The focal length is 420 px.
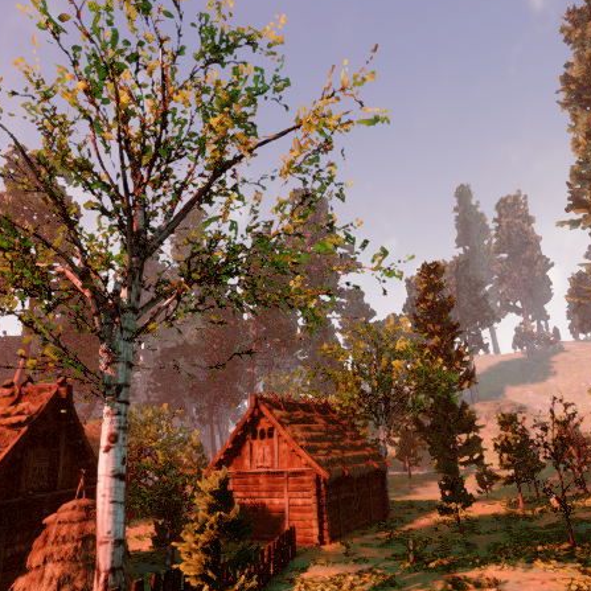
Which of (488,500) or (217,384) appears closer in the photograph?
(488,500)

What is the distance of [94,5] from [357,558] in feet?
63.4

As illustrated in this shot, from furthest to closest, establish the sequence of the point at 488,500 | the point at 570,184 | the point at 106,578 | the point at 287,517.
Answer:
the point at 570,184
the point at 488,500
the point at 287,517
the point at 106,578

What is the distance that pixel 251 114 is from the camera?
1110cm

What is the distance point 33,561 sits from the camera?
40.0 feet

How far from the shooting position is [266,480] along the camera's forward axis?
2303 cm

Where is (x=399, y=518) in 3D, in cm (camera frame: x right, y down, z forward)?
(653, 1398, 2458)

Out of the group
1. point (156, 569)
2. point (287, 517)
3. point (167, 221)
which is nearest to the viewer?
point (167, 221)

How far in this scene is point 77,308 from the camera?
10573 millimetres

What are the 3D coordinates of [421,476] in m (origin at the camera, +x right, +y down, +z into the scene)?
(16.42, 23.69, 51.70)

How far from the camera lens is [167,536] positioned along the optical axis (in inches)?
782

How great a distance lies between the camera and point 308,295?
12.0 metres

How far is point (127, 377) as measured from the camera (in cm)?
1115

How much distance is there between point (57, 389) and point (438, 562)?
16568mm

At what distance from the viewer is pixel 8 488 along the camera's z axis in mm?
14892

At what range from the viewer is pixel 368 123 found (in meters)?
9.85

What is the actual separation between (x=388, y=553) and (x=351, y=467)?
622 cm

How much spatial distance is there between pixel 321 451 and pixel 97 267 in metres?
16.6

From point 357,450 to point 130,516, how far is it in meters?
19.2

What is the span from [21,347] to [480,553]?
81.3 m

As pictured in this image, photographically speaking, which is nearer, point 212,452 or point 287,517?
point 287,517

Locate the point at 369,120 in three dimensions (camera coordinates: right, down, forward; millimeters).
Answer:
(1703, -3839, 9815)
